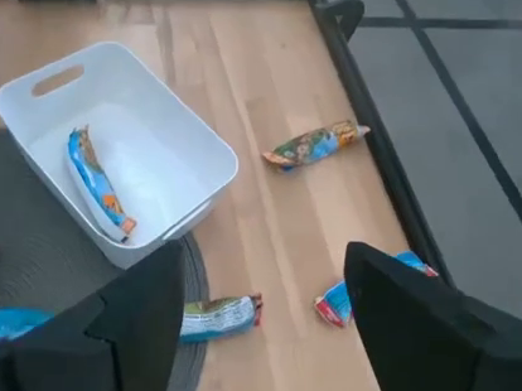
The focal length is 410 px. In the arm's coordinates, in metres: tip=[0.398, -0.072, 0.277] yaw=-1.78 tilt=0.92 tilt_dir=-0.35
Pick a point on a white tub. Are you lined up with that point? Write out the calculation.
White tub: at (168, 162)
Going straight down, the gripper lands at: (176, 389)
Offset right in the image ≈ -0.025 m
Offset up in the image ≈ 0.224 m
Image right, in the arm's axes = (cos(yaw), sin(yaw)) = (cos(-1.78), sin(-1.78)) = (-0.208, -0.978)
Image up, in the arm's axes = (-sin(yaw), cos(yaw)) = (0.978, -0.208)
Move = offset right × image right + offset up × image up = -0.025 × (-0.208, -0.978) + 0.224 × (0.978, -0.208) = (0.224, -0.022) m
Goal = tip + move = (0.398, -0.072) + (0.224, -0.022) = (0.622, -0.094) m
Distance to move = √(0.224² + (-0.022)²) = 0.225 m
Lined up (within 0.02 m)? 0.225 ≥ 0.02, so no
